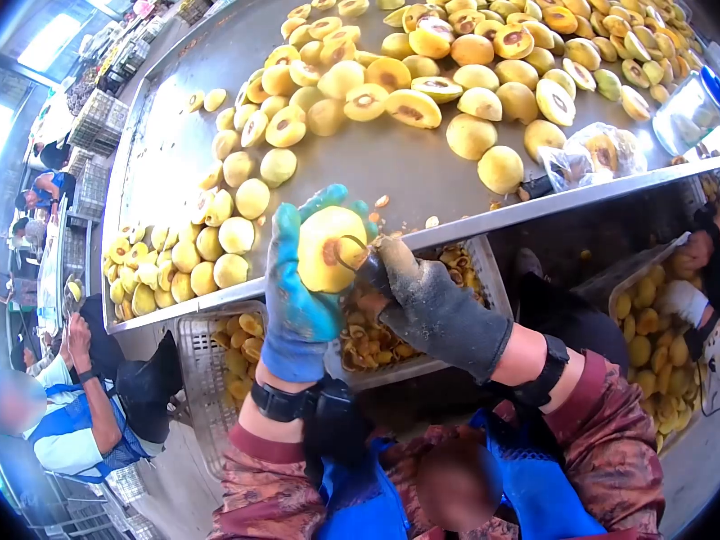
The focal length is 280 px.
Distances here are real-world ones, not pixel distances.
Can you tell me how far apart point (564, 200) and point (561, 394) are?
207 mm

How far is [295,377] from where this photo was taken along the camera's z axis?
0.229m

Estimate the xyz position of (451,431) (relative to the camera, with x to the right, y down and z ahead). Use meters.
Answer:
(0.109, 0.195, 0.280)

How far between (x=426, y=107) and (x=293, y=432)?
414 mm

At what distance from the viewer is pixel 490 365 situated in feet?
0.615

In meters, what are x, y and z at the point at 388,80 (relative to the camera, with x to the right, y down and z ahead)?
(0.042, -0.283, 0.344)

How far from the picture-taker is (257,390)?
9.36 inches

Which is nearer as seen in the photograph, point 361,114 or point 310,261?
point 310,261

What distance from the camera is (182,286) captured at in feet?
1.462

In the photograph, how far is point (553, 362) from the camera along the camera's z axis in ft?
0.582

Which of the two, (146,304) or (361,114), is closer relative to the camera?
(361,114)

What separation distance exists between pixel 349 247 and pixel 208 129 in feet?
1.824

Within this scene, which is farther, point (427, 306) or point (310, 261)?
point (310, 261)

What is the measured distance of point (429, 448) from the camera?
0.263 meters

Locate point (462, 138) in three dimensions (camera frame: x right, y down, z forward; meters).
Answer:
(0.131, -0.168, 0.311)

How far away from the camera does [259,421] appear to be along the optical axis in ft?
0.762

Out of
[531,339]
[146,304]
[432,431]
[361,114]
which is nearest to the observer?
[531,339]

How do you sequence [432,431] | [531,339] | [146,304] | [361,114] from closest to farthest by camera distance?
[531,339], [432,431], [361,114], [146,304]

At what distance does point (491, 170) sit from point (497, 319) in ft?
0.645

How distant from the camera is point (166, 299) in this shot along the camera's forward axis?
1.513 feet

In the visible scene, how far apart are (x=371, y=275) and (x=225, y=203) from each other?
32.1cm

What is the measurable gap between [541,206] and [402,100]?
8.49 inches

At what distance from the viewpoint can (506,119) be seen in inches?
11.95
